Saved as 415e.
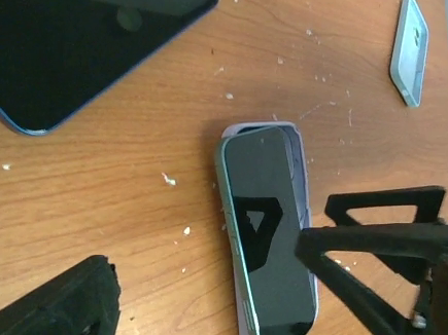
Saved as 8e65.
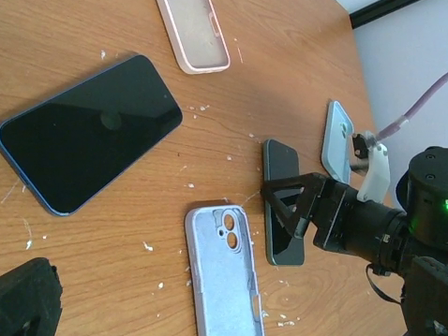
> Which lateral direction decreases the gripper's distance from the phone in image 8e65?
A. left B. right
A. left
